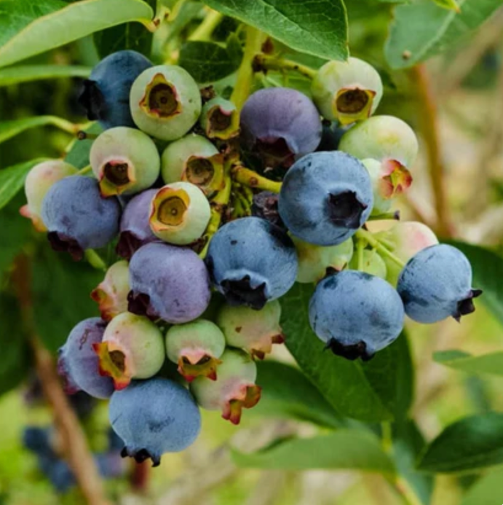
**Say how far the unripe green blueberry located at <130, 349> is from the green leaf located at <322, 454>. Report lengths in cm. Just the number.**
11.0

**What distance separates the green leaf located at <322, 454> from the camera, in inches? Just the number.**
12.4

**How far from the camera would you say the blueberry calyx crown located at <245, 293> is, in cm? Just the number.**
21.5

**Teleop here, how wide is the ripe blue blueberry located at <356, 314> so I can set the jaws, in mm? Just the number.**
16

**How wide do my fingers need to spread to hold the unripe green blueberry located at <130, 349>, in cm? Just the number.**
1.2

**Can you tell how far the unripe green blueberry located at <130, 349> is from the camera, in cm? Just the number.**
21.6

